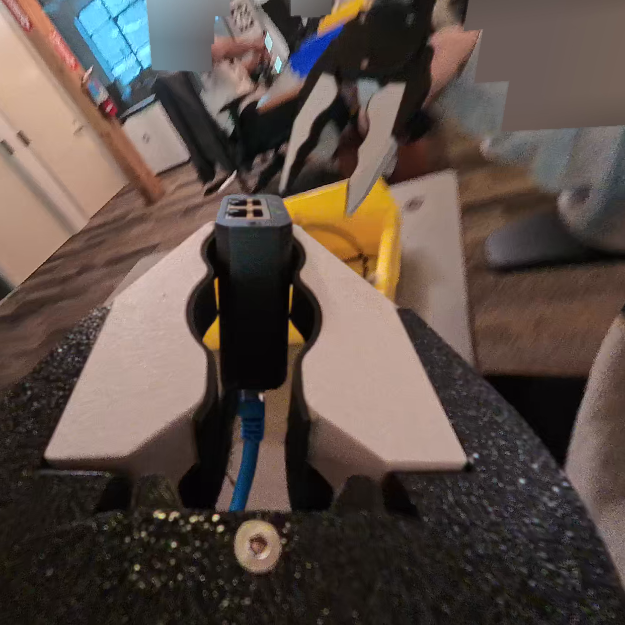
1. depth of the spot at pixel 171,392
7.2 cm.
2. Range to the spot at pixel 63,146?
420.3 cm.
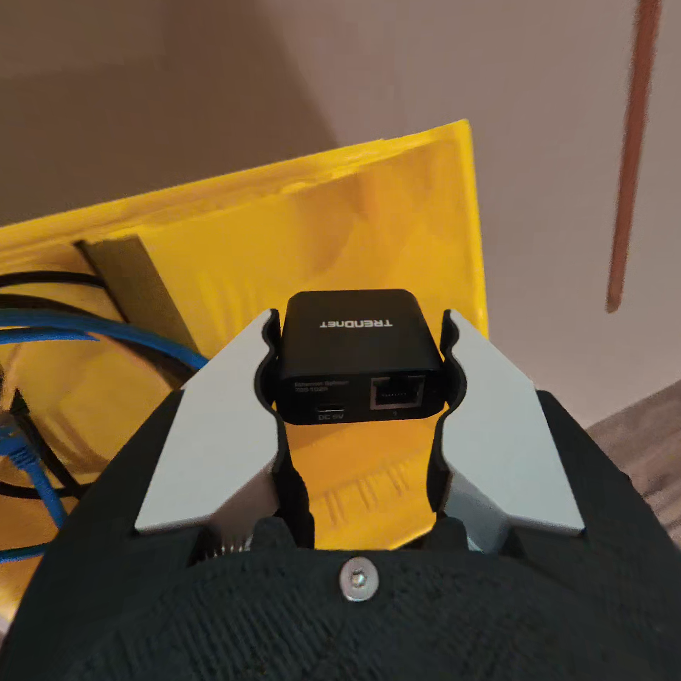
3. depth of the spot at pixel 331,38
18.8 cm.
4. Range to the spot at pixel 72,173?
18.2 cm.
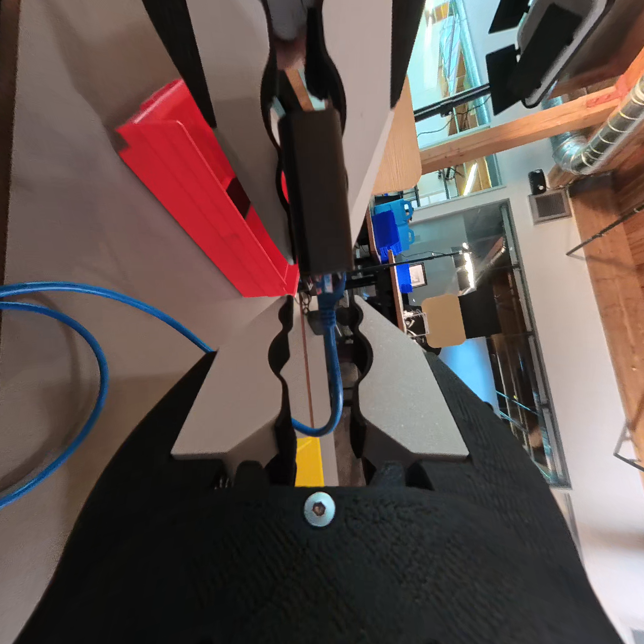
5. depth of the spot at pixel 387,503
5.1 cm.
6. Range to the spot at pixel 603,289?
322.0 cm.
